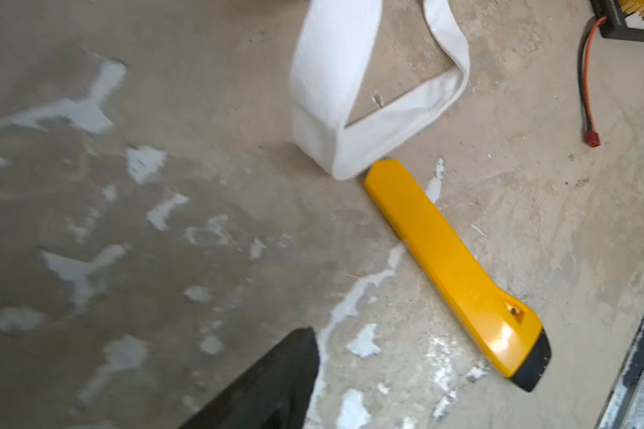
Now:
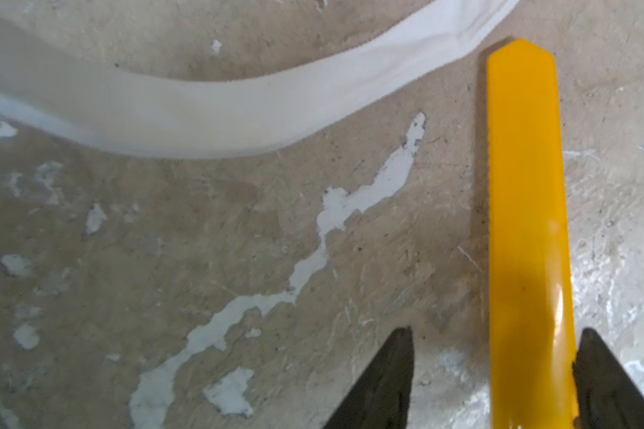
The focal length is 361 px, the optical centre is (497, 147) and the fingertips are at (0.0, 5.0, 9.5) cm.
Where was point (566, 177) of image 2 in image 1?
[511, 181]
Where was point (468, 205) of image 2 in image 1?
[472, 202]
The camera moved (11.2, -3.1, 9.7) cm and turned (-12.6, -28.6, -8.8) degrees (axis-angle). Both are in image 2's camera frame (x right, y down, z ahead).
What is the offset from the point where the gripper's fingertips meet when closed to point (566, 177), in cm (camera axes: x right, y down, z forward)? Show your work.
Same point in image 1: (511, 181)
Lens distortion: small
Corrected for the turn = (511, 181) rotated by (12.6, 28.6, 8.8) degrees = (713, 117)
Shift in x = 713 - 566 = 147 px
Pixels from centre = 713 - 497 = 216 px
Depth = (focal length · move right - pixels from centre · move ahead) / shift = (361 · 11.2 - 216 · 9.7) / 147 = (4043.2 - 2095.2) / 147 = 1948 / 147 = 13.3 cm
Right of the camera = (x - centre x) · depth / focal length = (566 - 497) · 13.3 / 361 = 2.5 cm
Down from the camera = (y - centre y) · depth / focal length = (177 - 147) · 13.3 / 361 = 1.1 cm
From the fingertips = (right, down, depth) - fingertips = (2.5, 1.1, 13.3) - (0.0, 5.0, 9.5) = (2.5, -3.9, 3.8) cm
Between the fingers? no
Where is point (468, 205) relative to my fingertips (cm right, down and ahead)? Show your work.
Same point in image 1: (472, 202)
Lens distortion: small
Corrected for the turn = (472, 202) rotated by (12.6, 28.6, 8.8) degrees = (659, 132)
Shift in x = 659 - 468 = 191 px
Pixels from centre = 659 - 497 = 162 px
Depth = (focal length · move right - pixels from centre · move ahead) / shift = (361 · 11.2 - 162 · 9.7) / 191 = (4043.2 - 1571.4) / 191 = 2471.8 / 191 = 12.9 cm
Right of the camera ≈ -1.1 cm
Down from the camera ≈ 1.9 cm
From the fingertips = (right, down, depth) - fingertips = (-1.1, 1.9, 12.9) - (0.0, 5.0, 9.5) = (-1.1, -3.1, 3.4) cm
Between the fingers? no
